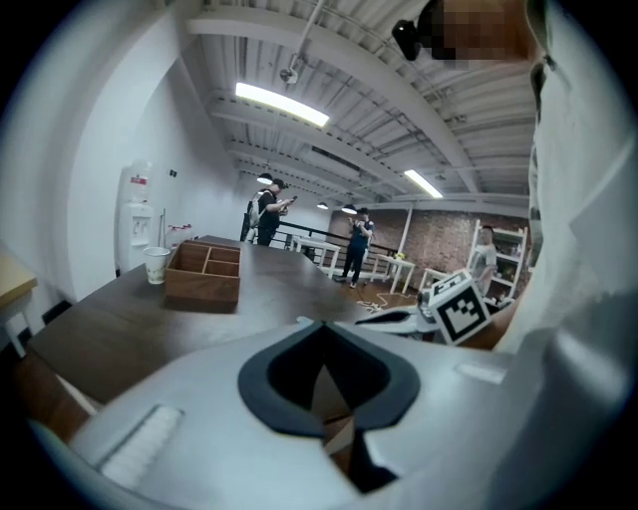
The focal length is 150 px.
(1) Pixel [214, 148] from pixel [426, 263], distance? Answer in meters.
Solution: About 6.187 m
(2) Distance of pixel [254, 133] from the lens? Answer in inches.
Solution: About 116.9 in
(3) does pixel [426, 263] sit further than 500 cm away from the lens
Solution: No
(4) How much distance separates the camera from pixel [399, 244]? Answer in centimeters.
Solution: About 456.6 cm
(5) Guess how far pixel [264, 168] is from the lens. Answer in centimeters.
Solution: About 512.0 cm
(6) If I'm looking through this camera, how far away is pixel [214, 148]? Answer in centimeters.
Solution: About 268.5 cm
